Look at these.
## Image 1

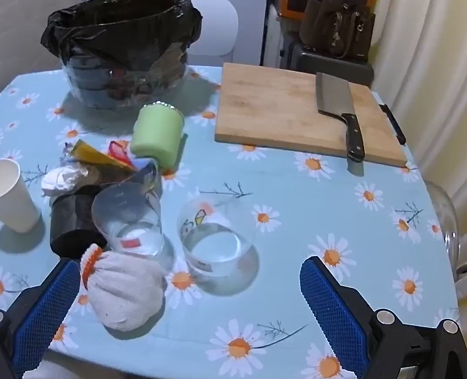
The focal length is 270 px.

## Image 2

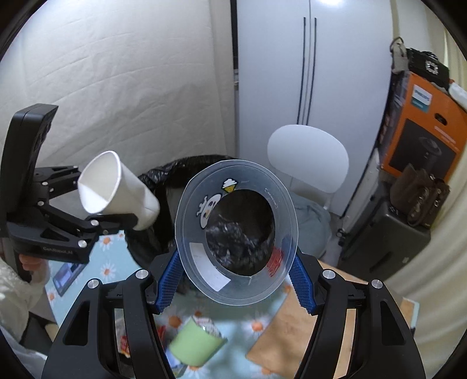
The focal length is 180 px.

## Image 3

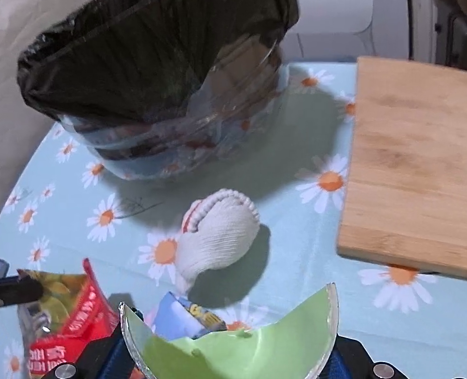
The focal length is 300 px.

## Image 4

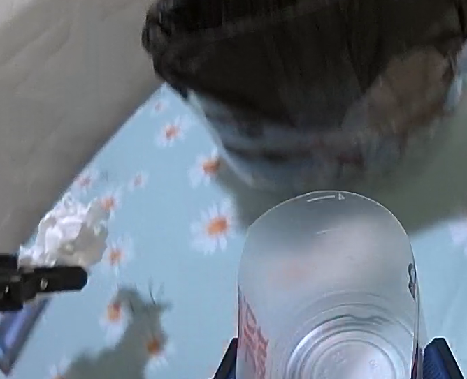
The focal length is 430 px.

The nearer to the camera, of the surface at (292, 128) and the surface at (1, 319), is the surface at (292, 128).
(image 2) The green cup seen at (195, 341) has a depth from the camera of 20.9 cm.
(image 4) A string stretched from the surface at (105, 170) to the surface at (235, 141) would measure 34.5 cm.
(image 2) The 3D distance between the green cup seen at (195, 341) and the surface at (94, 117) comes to 62.6 cm.
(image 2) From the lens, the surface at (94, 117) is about 39.4 cm away.
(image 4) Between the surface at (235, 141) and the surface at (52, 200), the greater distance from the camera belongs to the surface at (52, 200).
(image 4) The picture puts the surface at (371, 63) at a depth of 24.4 cm.
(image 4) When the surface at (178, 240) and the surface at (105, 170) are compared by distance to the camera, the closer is the surface at (178, 240).
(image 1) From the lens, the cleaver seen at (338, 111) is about 47.7 cm away.
